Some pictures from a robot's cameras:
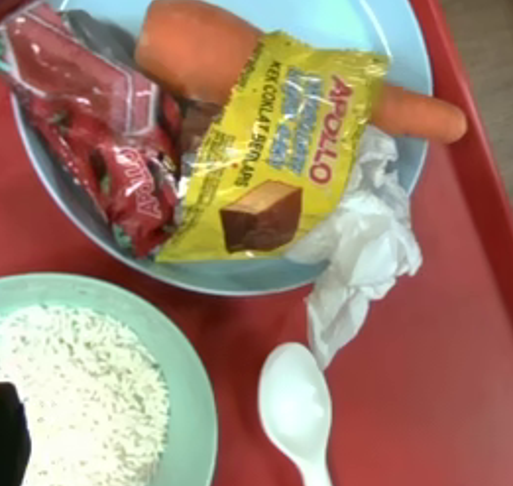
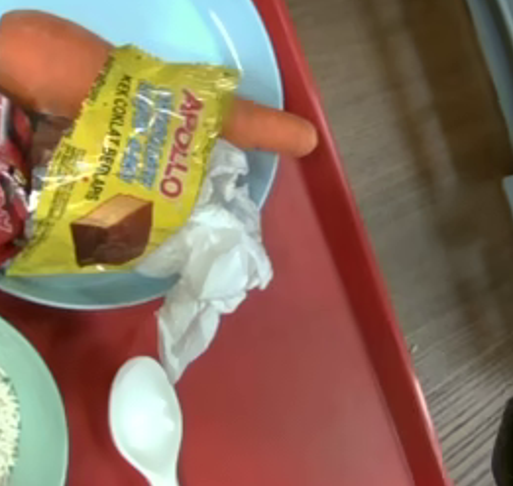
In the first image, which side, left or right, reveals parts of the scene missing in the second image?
left
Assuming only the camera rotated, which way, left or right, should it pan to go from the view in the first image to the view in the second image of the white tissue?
right
